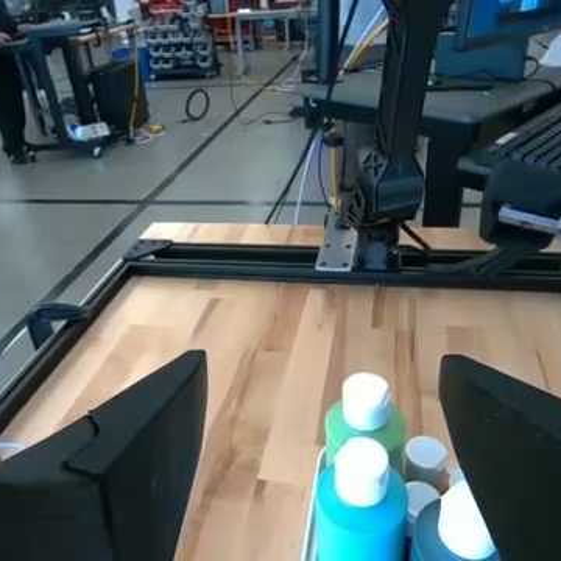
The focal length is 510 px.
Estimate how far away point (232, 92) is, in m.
5.437
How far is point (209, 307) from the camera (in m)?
0.675
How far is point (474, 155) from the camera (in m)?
0.875
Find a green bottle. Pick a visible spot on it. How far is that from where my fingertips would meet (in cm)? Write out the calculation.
Where the fingertips would meet: at (325, 373), depth ≈ 11.0 cm
Green bottle: at (362, 415), depth ≈ 28.9 cm
Forward = object depth - fingertip depth = 28.9 - 11.0 = 17.9 cm
Right of the fingertips ≈ 3.8 cm
Down from the fingertips ≈ 5.5 cm
Straight-line distance = sqrt(forward^2 + right^2 + down^2) = sqrt(17.9^2 + 3.8^2 + 5.5^2) = 19.1 cm
